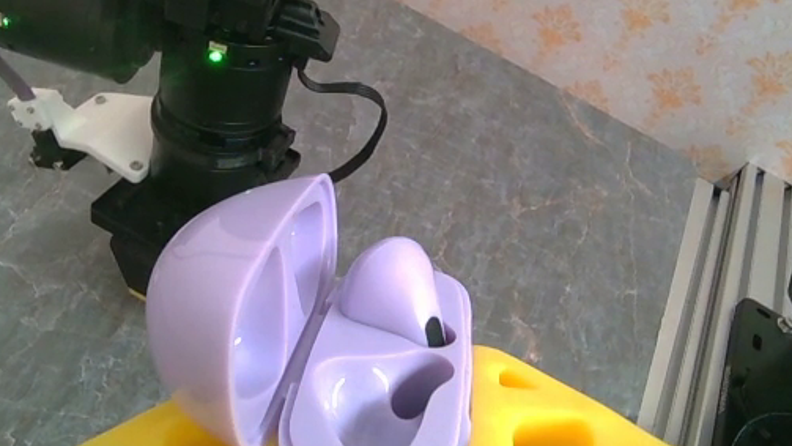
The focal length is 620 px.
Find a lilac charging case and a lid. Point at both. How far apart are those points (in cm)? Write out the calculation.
Lilac charging case: at (259, 356), depth ~ 6.9 cm
Lid: at (238, 286), depth ~ 6.2 cm
Offset across the image ~ 0.9 cm
Depth offset = 6.9 - 6.2 = 0.7 cm
Distance = sqrt(offset across the image**2 + depth offset**2) = sqrt(0.9**2 + 0.7**2) = 1.1 cm
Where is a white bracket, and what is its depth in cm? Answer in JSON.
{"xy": [109, 128], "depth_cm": 31.9}
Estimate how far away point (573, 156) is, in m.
0.58
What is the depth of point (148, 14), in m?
0.25
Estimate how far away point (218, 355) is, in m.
0.06
